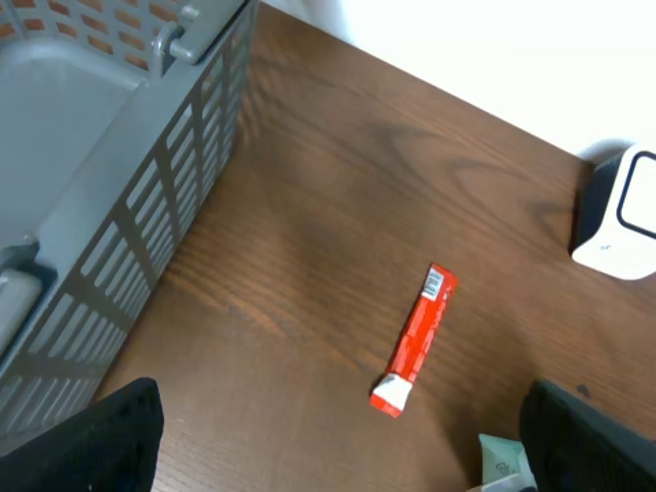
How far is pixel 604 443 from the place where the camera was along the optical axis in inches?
2.59

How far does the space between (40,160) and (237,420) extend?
292 millimetres

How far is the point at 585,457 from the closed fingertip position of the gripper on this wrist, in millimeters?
48

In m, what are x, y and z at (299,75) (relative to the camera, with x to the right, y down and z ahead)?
(-0.032, -0.197, 0.513)

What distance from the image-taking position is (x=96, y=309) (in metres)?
0.232

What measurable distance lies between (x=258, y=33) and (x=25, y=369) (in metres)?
0.457

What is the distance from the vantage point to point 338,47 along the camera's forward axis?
0.537m

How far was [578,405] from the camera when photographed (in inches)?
3.06

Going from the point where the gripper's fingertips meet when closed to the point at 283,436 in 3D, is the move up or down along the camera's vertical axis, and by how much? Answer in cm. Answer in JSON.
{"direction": "down", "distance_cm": 13.1}

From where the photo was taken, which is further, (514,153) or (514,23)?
(514,153)

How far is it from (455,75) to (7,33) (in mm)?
460

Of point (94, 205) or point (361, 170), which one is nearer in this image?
point (94, 205)

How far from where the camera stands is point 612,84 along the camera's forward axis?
1.475 feet

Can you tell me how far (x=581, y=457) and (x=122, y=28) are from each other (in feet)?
1.342

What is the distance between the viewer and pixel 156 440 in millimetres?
101

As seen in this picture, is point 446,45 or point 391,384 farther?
point 446,45

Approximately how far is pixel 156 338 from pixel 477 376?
305 millimetres

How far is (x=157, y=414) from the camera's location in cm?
10.2

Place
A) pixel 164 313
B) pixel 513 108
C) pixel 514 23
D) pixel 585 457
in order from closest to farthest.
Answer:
pixel 585 457
pixel 164 313
pixel 514 23
pixel 513 108

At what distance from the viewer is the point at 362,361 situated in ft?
1.371

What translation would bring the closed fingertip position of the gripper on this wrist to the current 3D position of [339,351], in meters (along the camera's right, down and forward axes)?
(0.010, 0.066, 0.322)

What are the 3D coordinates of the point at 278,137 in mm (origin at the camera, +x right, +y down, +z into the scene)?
(-54, -117, 480)

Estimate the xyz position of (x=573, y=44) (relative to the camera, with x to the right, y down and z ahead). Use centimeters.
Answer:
(24.4, -20.1, 43.3)

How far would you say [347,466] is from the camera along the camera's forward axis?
0.386m

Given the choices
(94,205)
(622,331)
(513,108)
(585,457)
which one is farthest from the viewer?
(513,108)

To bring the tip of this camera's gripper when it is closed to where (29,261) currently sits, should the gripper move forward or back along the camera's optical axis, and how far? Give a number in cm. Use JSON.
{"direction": "forward", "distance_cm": 3.9}

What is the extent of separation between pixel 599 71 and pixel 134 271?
473 millimetres
